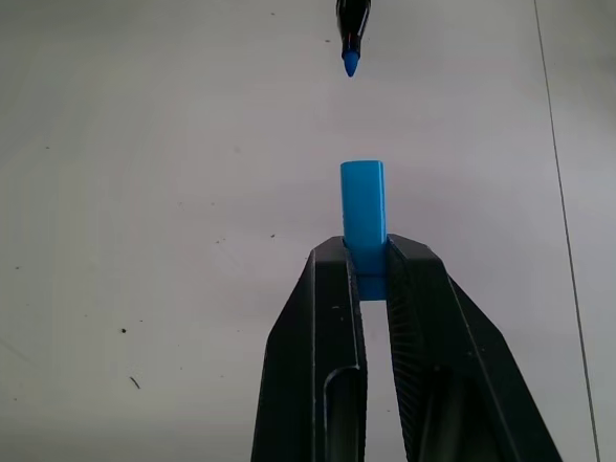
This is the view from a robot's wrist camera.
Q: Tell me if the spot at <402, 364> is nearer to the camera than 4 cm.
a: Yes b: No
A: b
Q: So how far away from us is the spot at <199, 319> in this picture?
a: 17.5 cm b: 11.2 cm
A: a
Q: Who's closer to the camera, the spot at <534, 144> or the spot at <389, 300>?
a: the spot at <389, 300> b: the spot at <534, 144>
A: a
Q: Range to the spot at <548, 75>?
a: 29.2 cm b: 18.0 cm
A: a
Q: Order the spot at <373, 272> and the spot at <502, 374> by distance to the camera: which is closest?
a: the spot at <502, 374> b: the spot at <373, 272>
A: a
